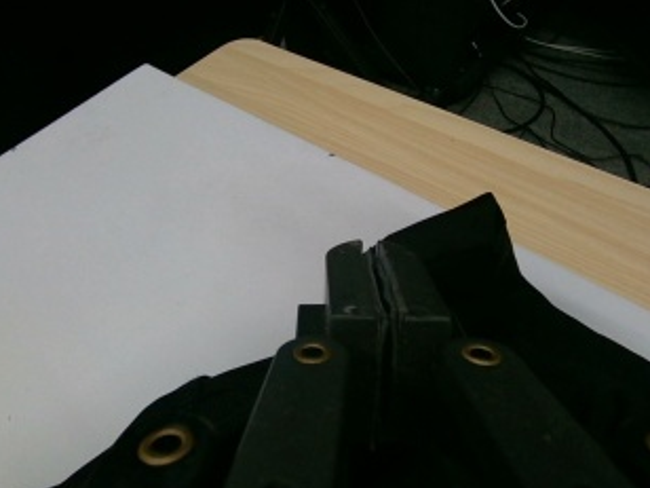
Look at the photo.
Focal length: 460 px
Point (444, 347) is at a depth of 73 mm.
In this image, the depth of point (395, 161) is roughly 309 mm.
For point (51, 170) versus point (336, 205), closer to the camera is point (336, 205).
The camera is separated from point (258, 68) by 395 mm.
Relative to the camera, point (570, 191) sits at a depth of 276 mm.
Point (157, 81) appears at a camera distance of 361 mm.
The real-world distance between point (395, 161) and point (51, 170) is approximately 235 mm.
